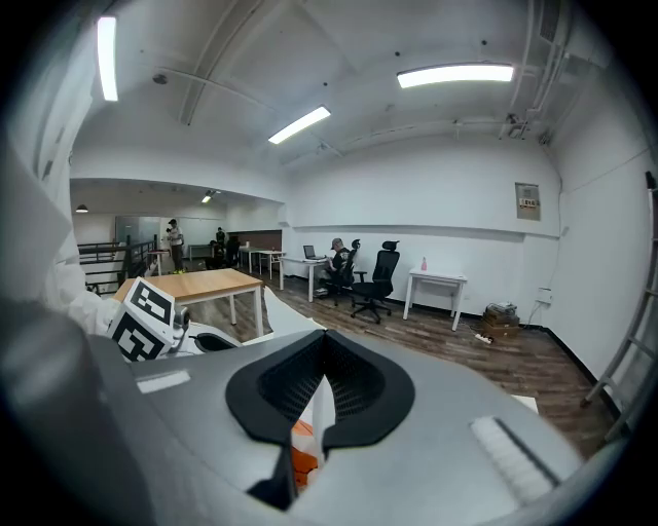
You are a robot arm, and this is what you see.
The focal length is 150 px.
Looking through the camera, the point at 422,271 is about 190 centimeters away.
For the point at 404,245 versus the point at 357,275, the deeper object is the point at 357,275.
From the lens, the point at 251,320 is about 182 centimeters away.
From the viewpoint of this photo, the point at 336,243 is 246 centimeters away.
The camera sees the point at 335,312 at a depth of 216 centimeters.
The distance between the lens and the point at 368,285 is 221 centimeters.
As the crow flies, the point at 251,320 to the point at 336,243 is 167 centimeters.
